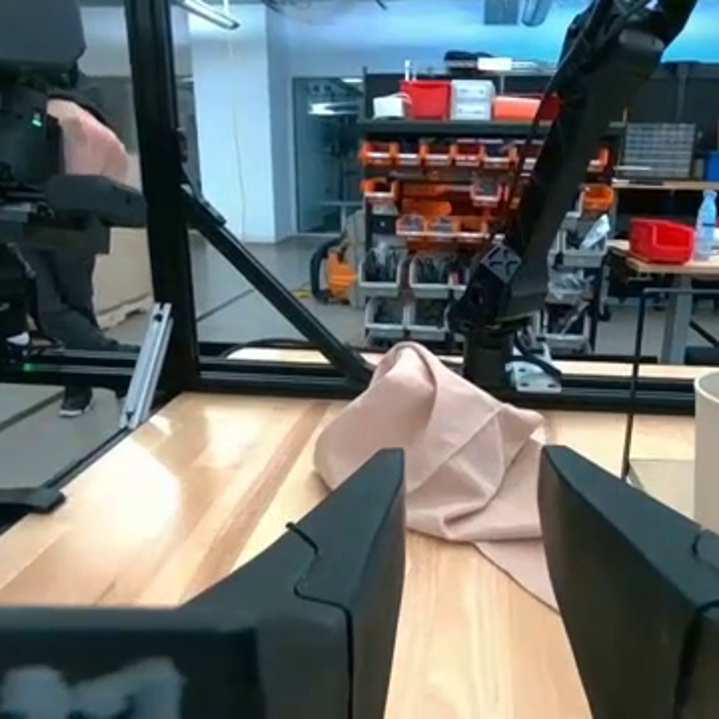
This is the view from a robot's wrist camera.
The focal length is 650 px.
Counting only the direction the gripper points, the pink cloth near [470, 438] is ahead of the jaw tips by 351 millimeters.
